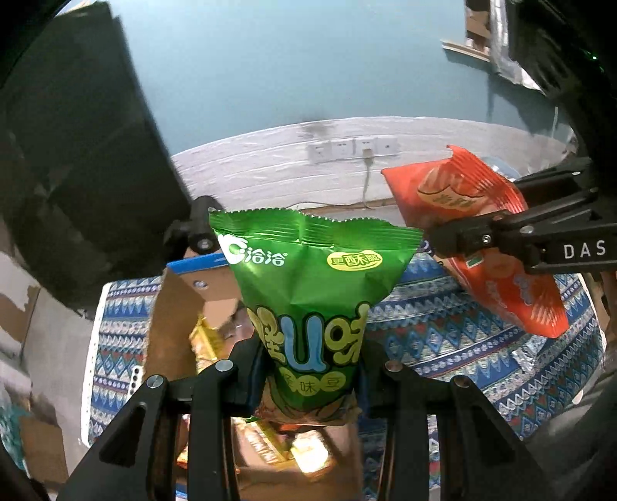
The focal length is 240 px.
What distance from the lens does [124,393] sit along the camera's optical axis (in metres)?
0.288

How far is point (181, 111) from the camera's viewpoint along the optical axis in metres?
0.596

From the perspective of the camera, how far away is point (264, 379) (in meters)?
0.089

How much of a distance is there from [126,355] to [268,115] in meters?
0.775

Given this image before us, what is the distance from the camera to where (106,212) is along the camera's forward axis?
0.427m

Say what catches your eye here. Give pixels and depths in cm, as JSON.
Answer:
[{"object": "orange bag", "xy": [463, 193], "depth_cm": 12.2}, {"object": "blue patterned cloth", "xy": [444, 332], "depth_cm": 30.6}, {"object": "open cardboard box", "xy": [174, 320], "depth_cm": 29.4}, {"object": "green snack bag", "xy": [309, 293], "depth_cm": 7.3}]

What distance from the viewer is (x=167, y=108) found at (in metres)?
0.570

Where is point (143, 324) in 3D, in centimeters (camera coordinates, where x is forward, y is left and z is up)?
(36.9, 31.8, -12.6)

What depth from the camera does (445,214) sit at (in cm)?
13.6

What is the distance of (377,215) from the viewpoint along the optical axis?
96.8 centimetres

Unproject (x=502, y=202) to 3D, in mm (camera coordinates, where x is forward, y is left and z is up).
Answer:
(111, -126, 37)

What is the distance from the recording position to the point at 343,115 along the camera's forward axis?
2.254 ft

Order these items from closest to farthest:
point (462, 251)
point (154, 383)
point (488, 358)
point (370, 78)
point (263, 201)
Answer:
point (154, 383)
point (462, 251)
point (488, 358)
point (370, 78)
point (263, 201)

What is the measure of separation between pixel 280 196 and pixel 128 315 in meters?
0.723

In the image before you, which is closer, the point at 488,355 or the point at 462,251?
the point at 462,251

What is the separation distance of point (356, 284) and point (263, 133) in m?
0.797

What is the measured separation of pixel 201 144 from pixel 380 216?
2.520 feet

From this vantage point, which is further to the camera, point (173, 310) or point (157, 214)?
point (157, 214)
